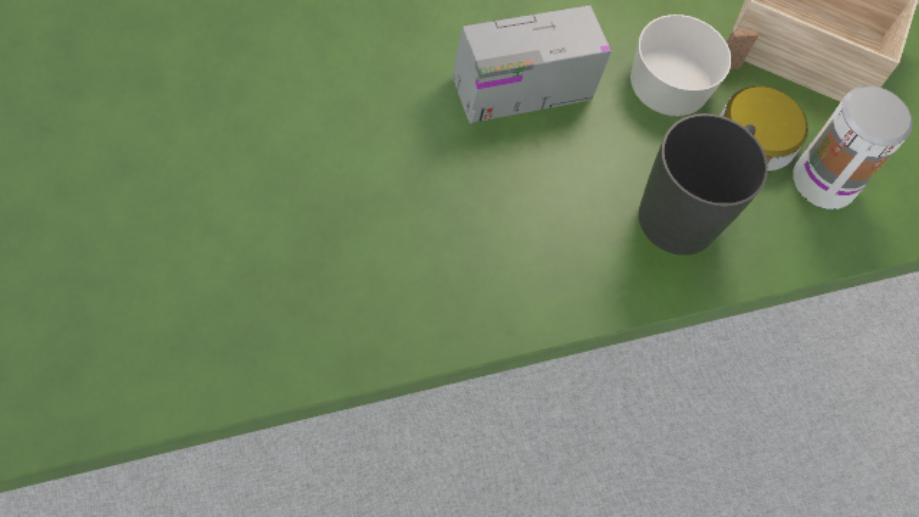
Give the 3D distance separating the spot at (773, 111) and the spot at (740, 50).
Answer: 3in
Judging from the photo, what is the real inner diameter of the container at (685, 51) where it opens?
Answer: 4in
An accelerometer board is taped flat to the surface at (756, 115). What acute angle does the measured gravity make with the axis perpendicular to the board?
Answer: 0 degrees
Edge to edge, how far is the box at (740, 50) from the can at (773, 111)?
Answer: 2in
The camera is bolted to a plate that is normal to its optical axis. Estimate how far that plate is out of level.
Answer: 29 degrees
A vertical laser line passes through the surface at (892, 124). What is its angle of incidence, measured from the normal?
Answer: 0 degrees
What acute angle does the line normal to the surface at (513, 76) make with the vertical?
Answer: 90 degrees
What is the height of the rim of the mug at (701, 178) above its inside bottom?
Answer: 4in
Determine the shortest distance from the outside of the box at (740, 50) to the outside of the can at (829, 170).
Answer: 5in
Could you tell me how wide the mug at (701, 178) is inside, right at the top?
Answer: 4in
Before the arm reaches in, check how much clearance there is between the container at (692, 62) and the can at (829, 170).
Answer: 4in
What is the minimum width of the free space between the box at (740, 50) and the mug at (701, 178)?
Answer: 5in
